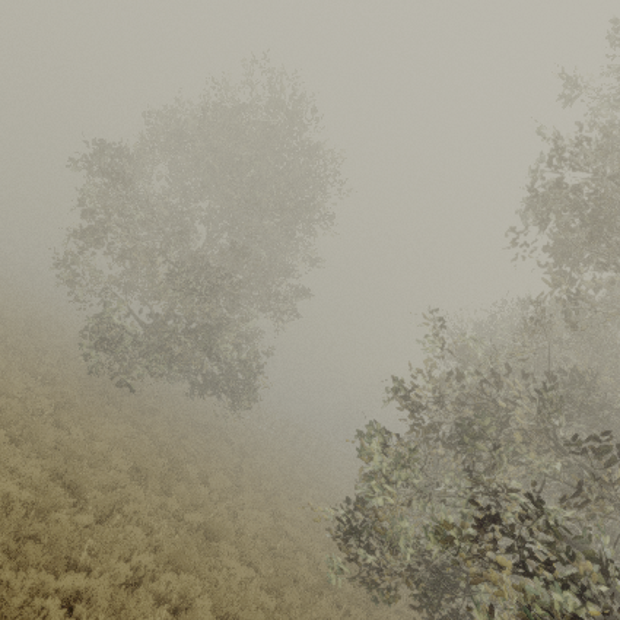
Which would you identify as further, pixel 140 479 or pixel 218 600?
pixel 140 479

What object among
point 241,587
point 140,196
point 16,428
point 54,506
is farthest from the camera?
point 140,196

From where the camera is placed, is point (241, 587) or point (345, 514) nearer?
point (241, 587)

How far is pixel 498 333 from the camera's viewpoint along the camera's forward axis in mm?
21320

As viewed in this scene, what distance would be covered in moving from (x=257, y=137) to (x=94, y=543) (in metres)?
18.0

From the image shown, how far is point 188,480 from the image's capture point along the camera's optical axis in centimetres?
1534

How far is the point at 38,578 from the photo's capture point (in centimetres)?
684

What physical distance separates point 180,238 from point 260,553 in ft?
47.2

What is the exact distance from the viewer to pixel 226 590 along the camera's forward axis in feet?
33.3

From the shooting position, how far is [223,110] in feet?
71.8

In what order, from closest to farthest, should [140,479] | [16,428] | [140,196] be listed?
[16,428] < [140,479] < [140,196]

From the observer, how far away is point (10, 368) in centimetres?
1584

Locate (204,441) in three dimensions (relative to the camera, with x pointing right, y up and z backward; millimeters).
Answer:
(-4956, -6143, -21627)

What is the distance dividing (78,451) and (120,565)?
4872 mm

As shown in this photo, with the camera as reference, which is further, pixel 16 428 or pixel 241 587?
pixel 16 428

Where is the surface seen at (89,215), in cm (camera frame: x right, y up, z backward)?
(-954, 408, -1978)

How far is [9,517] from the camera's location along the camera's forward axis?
7755 mm

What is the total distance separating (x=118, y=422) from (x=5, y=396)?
4.77 metres

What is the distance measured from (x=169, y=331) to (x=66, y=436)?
695cm

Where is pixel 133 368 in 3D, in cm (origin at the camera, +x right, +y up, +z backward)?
(-692, -228, -1795)

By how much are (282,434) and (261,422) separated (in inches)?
153

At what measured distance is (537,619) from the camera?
5.09 meters

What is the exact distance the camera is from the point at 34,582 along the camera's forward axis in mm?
6762
